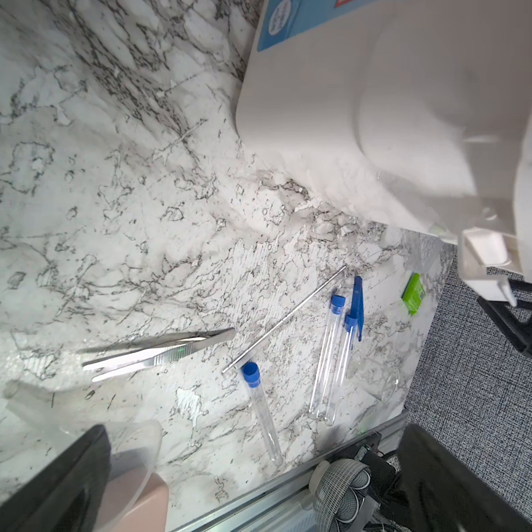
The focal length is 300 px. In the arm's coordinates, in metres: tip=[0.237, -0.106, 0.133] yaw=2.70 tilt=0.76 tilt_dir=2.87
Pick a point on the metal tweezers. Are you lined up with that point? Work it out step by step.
Metal tweezers: pixel (161, 350)
Where the gripper would land if lowered straight down: (106, 308)
Gap right in the picture ≈ 0.030 m
Gap up in the picture ≈ -0.041 m
Picture right, in the arm's axes = (cos(yaw), sin(yaw)) = (cos(2.70), sin(2.70)) = (-0.904, 0.427)
Picture up, in the arm's axes = (-sin(yaw), cos(yaw)) = (-0.427, -0.904)
Move = gap right * picture right + gap up * picture up = 0.030 * (-0.904, 0.427) + (-0.041) * (-0.427, -0.904) = (-0.010, 0.050) m
Target = tip + move = (0.237, -0.106) + (-0.010, 0.050) = (0.227, -0.056) m
Distance to move = sqrt((-0.010)^2 + 0.050^2) = 0.051 m
Lined up (within 0.02 m)? 0.051 >= 0.02, so no
